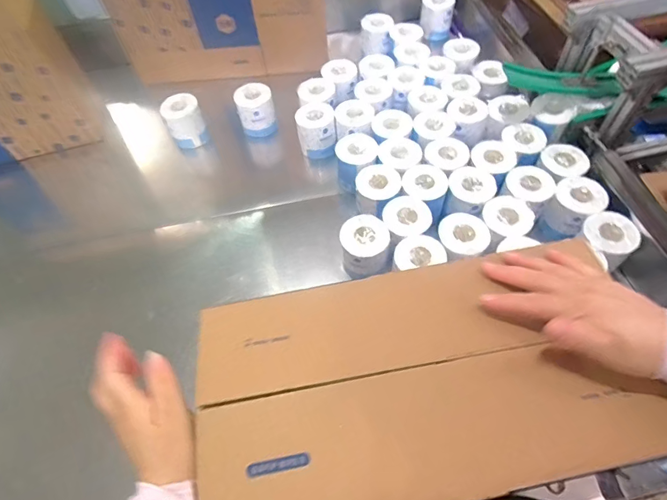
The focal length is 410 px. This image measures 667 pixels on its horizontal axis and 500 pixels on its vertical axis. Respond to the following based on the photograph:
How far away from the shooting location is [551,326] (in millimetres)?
332

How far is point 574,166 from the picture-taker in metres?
0.918

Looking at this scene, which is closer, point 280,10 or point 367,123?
point 367,123

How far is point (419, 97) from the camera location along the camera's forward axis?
1.067 metres

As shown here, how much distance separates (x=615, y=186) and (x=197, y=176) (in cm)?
104.5

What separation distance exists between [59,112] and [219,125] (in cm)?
47.4

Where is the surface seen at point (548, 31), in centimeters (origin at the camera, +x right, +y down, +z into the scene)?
(63.3, -64.3, 121.2)

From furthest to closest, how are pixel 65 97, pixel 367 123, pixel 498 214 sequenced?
pixel 65 97, pixel 367 123, pixel 498 214

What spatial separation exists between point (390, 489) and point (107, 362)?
25.9 centimetres

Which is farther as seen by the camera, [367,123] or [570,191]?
[367,123]

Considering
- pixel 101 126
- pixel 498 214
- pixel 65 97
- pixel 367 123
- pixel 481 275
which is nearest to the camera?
pixel 481 275

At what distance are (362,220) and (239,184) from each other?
2.835 feet

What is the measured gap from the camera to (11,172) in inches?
47.34

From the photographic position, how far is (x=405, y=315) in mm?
388

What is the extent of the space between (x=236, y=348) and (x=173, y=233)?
742 mm

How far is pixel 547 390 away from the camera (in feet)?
1.112

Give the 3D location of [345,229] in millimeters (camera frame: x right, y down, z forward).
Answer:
(24, -43, 848)

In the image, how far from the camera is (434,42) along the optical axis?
1.393 meters

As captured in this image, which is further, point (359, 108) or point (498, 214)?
point (359, 108)

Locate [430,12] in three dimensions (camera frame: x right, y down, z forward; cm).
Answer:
(30.8, -75.7, 131.4)

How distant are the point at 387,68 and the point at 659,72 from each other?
2.015 feet

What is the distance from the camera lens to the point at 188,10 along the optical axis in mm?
1150

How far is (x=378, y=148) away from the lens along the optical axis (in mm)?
971
